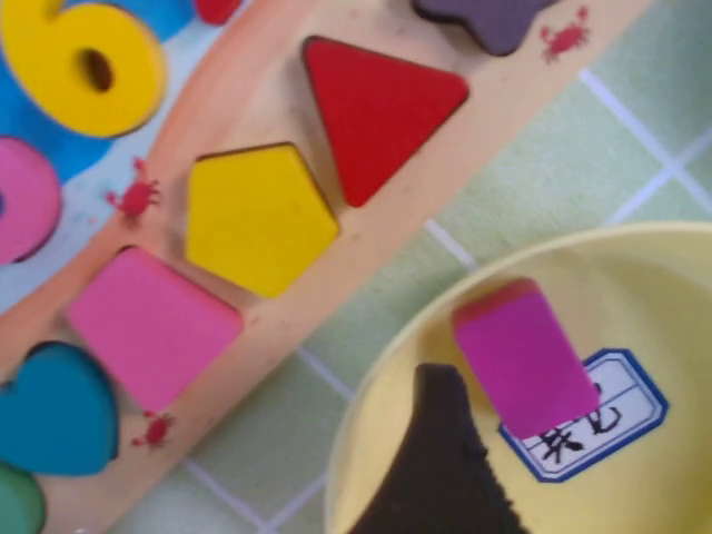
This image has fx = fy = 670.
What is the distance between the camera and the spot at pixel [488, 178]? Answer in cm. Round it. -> 15 cm.
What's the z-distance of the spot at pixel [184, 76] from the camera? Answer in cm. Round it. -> 15 cm.
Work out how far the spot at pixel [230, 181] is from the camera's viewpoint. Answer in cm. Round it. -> 15 cm.
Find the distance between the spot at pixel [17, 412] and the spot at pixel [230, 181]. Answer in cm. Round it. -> 8 cm.
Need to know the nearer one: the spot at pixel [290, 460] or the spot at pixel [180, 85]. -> The spot at pixel [180, 85].
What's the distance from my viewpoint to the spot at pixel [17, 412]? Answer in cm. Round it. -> 17 cm.
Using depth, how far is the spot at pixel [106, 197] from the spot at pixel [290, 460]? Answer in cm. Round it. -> 8 cm.
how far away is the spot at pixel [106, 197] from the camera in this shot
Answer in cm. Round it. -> 16 cm.
